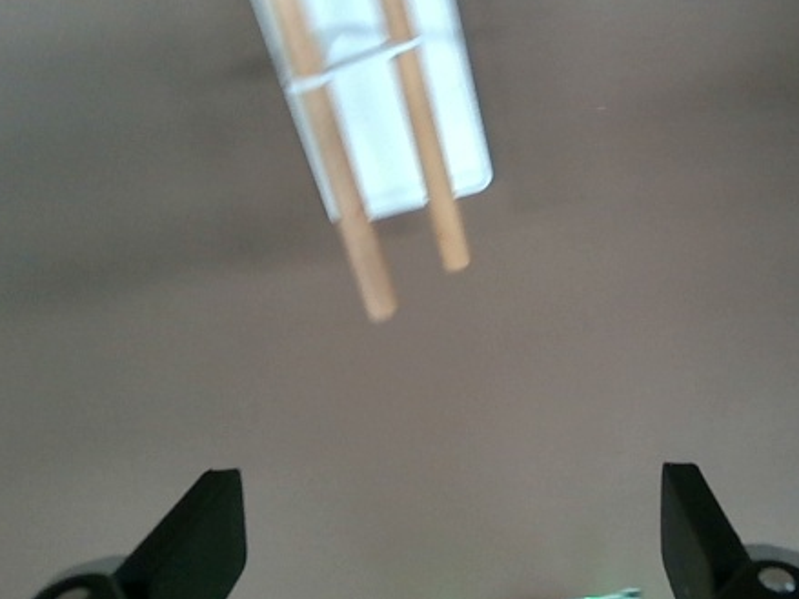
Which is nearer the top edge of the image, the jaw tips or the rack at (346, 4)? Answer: the rack at (346, 4)
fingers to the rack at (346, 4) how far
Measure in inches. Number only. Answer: 12.1
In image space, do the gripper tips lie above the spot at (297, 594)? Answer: yes
